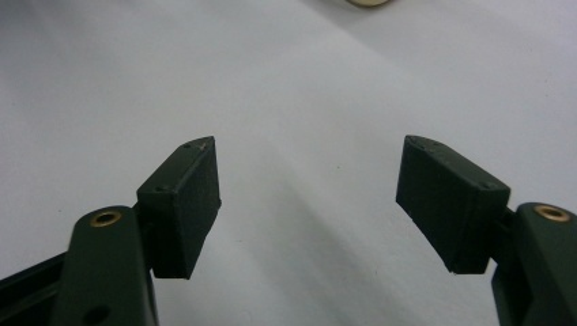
Q: How much distance separates the camera from pixel (225, 122) in metres? Number only.
A: 0.180
Q: what's the real distance pixel (162, 135) to pixel (132, 65)
Report lengths in metres. Number only.
A: 0.070
Q: Which is nearer in depth, pixel (527, 175) or pixel (90, 79)?
A: pixel (527, 175)
Q: Distance of pixel (162, 135) from the lens in metres? Number only.
A: 0.174
Q: I want to know how far pixel (263, 288) is from the camera. Report lengths in metres. Number only.
A: 0.131
Q: Say the depth of pixel (456, 243). Report lengths in metres. Number only.
A: 0.077
Q: Give me the depth of pixel (132, 65). Report lengths in metres. Number only.
A: 0.205
